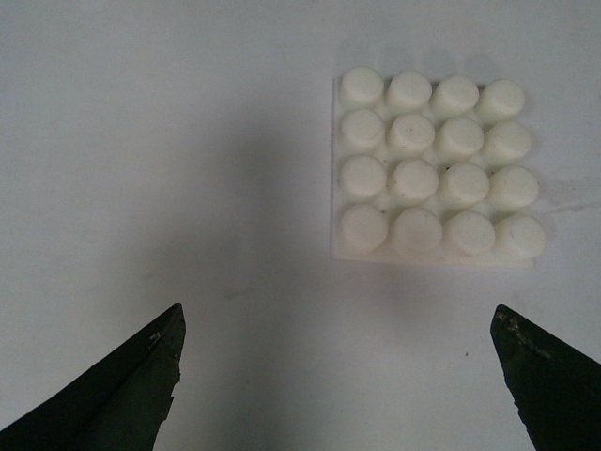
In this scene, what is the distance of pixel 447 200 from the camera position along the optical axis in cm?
23.7

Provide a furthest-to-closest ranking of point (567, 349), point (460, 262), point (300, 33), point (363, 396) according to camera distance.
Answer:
point (300, 33), point (460, 262), point (363, 396), point (567, 349)

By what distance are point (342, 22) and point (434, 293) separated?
20.5cm

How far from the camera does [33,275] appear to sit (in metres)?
0.20

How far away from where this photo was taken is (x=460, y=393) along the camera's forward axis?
0.21m

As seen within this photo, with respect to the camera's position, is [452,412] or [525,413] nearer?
[525,413]

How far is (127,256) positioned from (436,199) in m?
0.19

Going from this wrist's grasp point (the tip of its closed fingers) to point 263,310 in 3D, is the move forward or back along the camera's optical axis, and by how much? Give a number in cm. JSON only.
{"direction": "forward", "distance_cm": 11.4}

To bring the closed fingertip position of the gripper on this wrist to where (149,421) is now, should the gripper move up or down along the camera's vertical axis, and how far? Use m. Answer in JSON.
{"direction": "down", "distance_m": 0.019}

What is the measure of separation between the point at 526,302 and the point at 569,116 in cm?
14.5

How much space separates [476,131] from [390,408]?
0.18 metres

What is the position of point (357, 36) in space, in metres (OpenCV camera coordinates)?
(0.041, -0.142, 0.272)

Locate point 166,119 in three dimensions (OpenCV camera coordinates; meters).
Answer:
(-0.087, -0.071, 0.241)

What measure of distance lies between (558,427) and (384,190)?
0.574 feet

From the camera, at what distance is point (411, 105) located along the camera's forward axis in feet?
0.83

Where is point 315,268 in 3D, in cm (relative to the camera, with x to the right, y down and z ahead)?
(0.8, 2.3, 22.3)

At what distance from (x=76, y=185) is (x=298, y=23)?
0.19m

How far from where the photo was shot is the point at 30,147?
0.22 m

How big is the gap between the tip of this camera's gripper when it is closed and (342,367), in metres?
0.12

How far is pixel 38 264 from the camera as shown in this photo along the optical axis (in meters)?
0.21

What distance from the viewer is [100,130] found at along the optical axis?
0.23 metres

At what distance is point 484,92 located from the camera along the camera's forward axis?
25.9cm

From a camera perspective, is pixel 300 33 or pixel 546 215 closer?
pixel 546 215

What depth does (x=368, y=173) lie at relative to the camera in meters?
0.24

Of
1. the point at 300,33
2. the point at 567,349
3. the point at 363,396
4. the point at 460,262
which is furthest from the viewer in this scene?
the point at 300,33

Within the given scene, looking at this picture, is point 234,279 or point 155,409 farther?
point 234,279

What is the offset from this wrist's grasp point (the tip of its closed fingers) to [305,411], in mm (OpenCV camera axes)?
(-5, 76, 101)
